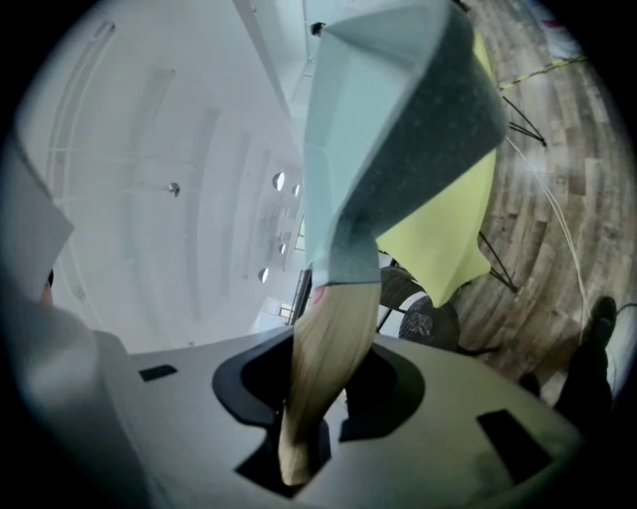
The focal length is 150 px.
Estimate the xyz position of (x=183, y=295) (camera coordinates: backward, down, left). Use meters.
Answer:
(-2.935, 1.095, 3.393)

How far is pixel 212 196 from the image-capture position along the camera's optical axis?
3288mm

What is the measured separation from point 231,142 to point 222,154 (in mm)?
474

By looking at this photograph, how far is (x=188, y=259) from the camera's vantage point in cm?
298.7

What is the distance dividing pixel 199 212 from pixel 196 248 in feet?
2.98

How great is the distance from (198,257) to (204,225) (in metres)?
0.88

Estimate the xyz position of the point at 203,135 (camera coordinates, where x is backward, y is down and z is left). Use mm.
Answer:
(-2237, -2475, 2459)

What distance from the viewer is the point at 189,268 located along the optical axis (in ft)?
10.10

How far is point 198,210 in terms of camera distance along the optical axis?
2959 millimetres

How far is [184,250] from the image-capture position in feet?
9.20

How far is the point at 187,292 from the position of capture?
10.097 feet

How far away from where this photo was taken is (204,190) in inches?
115.97

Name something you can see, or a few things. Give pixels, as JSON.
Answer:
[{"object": "pan", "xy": [388, 128]}, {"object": "handle", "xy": [321, 363]}]

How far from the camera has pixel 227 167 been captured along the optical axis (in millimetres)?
3437
